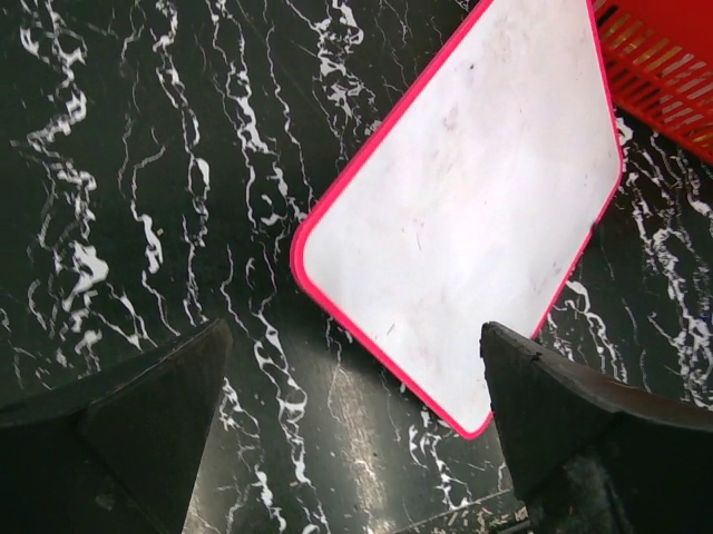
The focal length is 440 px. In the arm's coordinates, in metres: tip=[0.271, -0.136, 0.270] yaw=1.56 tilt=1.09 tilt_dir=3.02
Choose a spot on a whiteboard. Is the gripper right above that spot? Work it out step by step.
Whiteboard: at (468, 213)
Spot straight below the gripper: (294, 348)
Gap right in the image ≈ 0.112 m
Gap up in the image ≈ 0.096 m
Image right, in the arm's axes = (cos(yaw), sin(yaw)) = (cos(1.56), sin(1.56)) = (0.011, 1.000)
Image up, in the arm's axes = (-sin(yaw), cos(yaw)) = (-1.000, 0.011)
Move = gap right · image right + gap up · image up = 0.112 · (0.011, 1.000) + 0.096 · (-1.000, 0.011) = (-0.095, 0.113) m
New position = tip + move = (0.271, -0.136) + (-0.095, 0.113) = (0.176, -0.023) m
Length of the move = √((-0.095)² + 0.113²) = 0.148 m
Lined up (within 0.02 m)? 0.148 ≥ 0.02, so no
